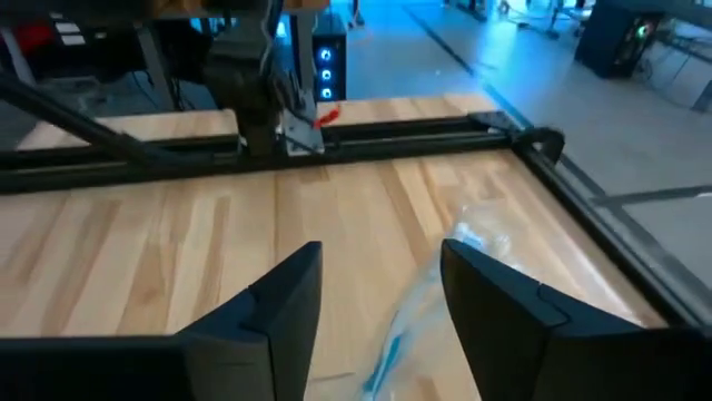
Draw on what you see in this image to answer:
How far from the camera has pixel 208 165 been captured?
1.542 ft

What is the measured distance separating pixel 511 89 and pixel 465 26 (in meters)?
1.42

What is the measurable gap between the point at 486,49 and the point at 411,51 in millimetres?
675

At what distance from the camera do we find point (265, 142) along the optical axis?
468 mm

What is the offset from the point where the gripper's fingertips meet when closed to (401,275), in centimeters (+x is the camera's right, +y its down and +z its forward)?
(3.7, 6.0, 25.5)

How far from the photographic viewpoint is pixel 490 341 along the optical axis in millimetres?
78

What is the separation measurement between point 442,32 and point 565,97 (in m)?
1.43

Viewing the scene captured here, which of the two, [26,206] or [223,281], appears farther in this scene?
[26,206]

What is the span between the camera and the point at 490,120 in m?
0.55

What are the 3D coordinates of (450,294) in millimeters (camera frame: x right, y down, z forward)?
(26, 27, 99)

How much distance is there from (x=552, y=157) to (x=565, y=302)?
507 millimetres

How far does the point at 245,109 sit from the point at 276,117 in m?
0.04

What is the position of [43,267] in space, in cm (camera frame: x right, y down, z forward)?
(-31.4, 7.1, 36.3)

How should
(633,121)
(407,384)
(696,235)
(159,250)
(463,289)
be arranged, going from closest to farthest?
(463,289), (407,384), (159,250), (696,235), (633,121)

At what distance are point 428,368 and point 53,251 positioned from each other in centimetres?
39.6

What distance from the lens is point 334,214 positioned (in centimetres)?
42.8

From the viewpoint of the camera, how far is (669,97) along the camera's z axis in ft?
8.21

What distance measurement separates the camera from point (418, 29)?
3.47 meters

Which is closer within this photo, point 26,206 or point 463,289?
point 463,289

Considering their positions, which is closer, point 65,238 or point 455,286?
point 455,286

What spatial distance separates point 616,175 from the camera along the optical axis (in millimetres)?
1835

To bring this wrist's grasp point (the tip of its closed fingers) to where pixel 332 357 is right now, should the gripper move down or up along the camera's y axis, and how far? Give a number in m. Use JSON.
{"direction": "down", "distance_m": 0.114}

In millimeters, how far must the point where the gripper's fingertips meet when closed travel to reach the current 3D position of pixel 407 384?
221

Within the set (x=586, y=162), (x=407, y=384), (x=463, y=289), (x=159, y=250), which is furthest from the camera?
(x=586, y=162)

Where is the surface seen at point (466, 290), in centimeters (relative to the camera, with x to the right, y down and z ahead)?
(2.8, 2.3, 8.9)

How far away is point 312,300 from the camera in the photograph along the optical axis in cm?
8.8

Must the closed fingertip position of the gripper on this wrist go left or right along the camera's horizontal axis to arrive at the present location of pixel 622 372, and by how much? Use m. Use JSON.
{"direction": "right", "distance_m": 0.024}
